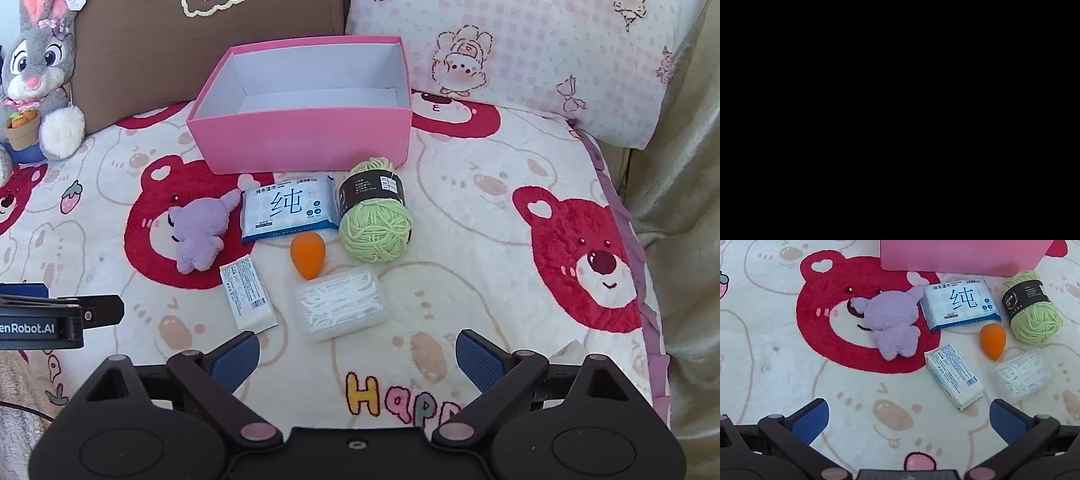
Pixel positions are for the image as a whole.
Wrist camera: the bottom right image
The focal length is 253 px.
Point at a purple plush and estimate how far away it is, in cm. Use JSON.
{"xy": [891, 323], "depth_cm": 34.0}
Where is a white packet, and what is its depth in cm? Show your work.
Pixel: (953, 381)
Opposite edges: (935, 349), (973, 402)
Size in pixels = sqrt((973 - 935)**2 + (402 - 349)**2) = 65 px
True size ~ 8.7 cm
Depth = focal length * true size / size in pixels = 253 * 8.7 / 65 = 33.9 cm
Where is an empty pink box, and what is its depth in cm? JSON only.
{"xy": [958, 246], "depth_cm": 36.7}
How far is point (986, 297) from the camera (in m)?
0.391
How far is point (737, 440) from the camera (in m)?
0.067
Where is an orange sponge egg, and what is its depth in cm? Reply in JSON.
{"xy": [993, 341], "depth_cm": 34.6}
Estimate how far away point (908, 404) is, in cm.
31.6
